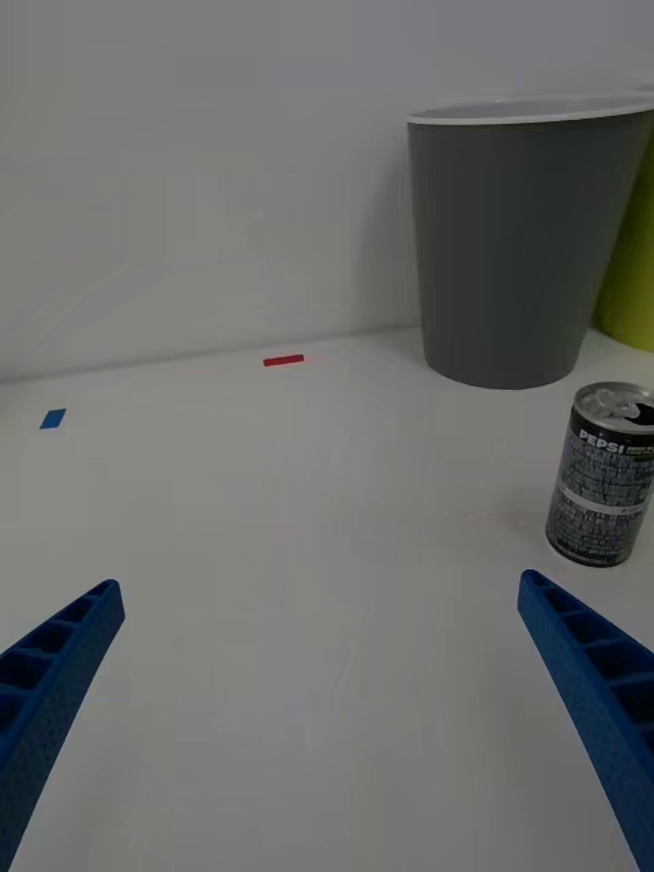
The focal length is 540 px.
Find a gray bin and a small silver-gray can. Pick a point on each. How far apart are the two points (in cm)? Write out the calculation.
Gray bin: at (525, 237), depth ~ 42.2 cm
Small silver-gray can: at (602, 474), depth ~ 29.1 cm
Offset across the image ~ 17.9 cm
Depth offset = 42.2 - 29.1 = 13.1 cm
Straight-line distance = sqrt(offset across the image**2 + depth offset**2) = sqrt(17.9**2 + 13.1**2) = 22.2 cm
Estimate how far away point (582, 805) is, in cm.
22.1
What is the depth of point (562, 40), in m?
0.506
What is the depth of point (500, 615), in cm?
30.2
